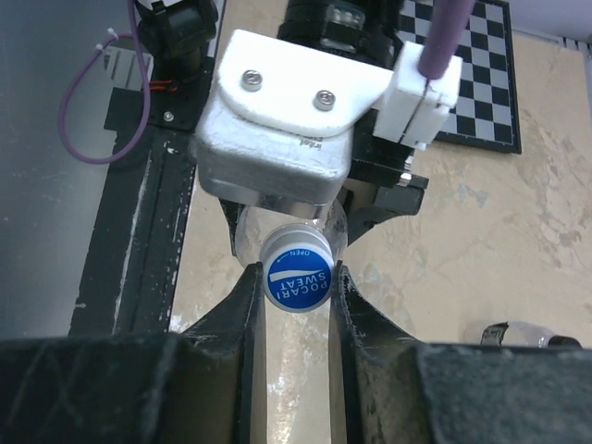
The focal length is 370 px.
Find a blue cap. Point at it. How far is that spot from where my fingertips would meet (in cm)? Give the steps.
Where the fingertips would meet: pixel (299, 271), depth ≈ 14.9 cm
Blue cap: pixel (298, 283), depth ≈ 13.0 cm
Forward = object depth − fingertip depth = 13.0 − 14.9 = -1.9 cm
Right of the fingertips ≈ 0.0 cm
Down from the fingertips ≈ 0.2 cm
Total distance = √(forward² + right² + down²) = √((-1.9)² + 0.0² + 0.2²) = 1.9 cm
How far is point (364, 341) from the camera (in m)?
0.074
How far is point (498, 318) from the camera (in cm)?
55.3
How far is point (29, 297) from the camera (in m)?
0.427
